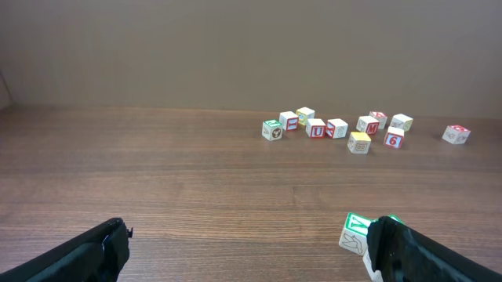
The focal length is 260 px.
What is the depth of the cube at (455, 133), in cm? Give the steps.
Actual span ≈ 4.2 cm
Edges: (451, 143), (460, 125)
Span in the image = sqrt((460 - 451)^2 + (143 - 125)^2) = 20 px
Depth = focal length * actual span / span in the image = 260 * 4.2 / 20 = 54.6 cm
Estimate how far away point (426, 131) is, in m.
0.576
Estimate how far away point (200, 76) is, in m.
0.594
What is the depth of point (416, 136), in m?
0.551
